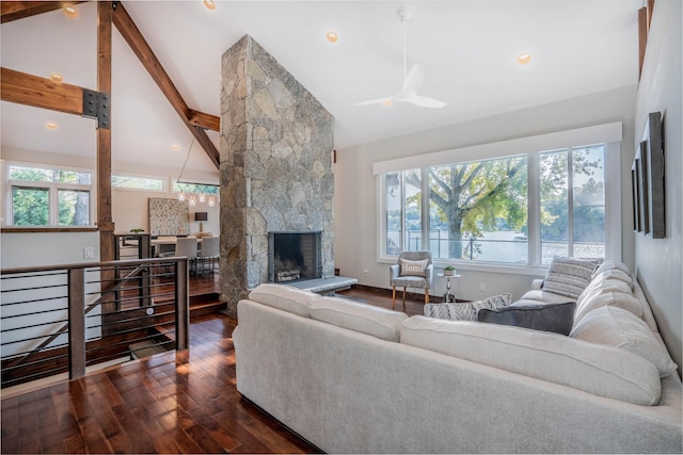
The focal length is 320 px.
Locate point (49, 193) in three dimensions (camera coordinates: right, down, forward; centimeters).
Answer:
(-589, -69, 650)

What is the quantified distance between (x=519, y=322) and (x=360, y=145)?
532 centimetres

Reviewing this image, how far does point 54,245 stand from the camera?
336 cm

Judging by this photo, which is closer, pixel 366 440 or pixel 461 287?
pixel 366 440

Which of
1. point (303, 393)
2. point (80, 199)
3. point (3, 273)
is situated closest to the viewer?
point (303, 393)

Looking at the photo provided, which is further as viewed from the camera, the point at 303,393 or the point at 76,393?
the point at 76,393

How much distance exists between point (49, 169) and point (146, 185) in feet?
5.68

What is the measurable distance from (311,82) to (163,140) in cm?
393

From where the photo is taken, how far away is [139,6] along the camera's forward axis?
4.43m

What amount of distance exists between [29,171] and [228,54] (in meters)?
4.94

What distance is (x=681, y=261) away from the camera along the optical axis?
111cm

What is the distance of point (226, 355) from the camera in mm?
3025

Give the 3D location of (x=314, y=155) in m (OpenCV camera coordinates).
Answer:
(-0.45, -1.21, 5.36)

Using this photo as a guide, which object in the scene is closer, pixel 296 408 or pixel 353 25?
pixel 296 408

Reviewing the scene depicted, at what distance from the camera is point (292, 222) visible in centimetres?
495

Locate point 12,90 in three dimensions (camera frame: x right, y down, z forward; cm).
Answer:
(-369, -154, 361)

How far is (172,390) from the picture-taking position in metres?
2.35

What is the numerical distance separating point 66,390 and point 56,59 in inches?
200

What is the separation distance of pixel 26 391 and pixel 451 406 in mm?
2926

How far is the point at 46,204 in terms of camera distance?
6480 millimetres

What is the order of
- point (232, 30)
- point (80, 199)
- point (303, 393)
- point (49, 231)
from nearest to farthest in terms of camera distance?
point (303, 393) → point (49, 231) → point (232, 30) → point (80, 199)

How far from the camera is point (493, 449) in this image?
3.32ft

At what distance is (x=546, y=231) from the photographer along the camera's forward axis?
424 centimetres
